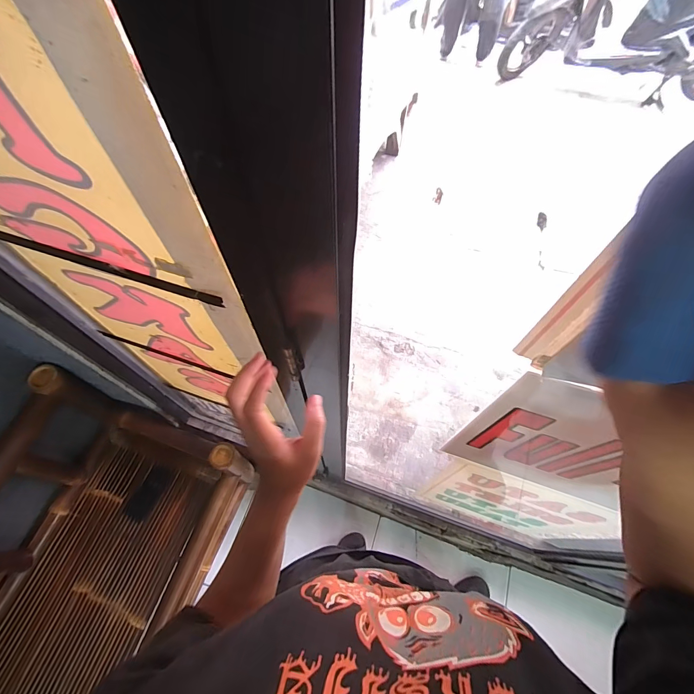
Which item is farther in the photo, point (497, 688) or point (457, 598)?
point (457, 598)

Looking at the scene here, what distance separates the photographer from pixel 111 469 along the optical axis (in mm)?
1044

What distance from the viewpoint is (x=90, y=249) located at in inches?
16.80

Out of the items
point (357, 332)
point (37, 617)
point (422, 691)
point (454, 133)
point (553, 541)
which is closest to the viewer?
point (422, 691)

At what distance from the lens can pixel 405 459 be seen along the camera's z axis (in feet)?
4.380

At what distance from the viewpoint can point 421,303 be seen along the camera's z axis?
5.618 feet

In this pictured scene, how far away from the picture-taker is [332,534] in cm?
131.1

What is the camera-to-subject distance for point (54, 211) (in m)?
0.377

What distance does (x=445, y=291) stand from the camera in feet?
5.711

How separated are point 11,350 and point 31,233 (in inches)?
22.11

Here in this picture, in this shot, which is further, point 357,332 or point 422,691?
point 357,332

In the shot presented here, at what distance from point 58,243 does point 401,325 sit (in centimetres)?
133.4

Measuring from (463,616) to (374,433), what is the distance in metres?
1.114

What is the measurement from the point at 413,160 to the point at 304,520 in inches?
80.65

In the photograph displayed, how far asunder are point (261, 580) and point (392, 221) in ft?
6.237

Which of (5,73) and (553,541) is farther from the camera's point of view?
(553,541)

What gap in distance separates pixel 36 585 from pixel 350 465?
920mm

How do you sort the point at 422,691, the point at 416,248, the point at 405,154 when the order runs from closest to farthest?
the point at 422,691 < the point at 416,248 < the point at 405,154

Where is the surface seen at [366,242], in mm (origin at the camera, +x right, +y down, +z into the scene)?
(96, -539, 1894)

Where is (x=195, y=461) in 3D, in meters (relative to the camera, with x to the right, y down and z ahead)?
(-0.466, 0.351, 1.076)

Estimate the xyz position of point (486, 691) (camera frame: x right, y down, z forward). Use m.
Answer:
(0.082, 0.203, 0.206)

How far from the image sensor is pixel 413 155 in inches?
87.02

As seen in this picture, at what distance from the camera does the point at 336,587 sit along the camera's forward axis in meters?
0.307
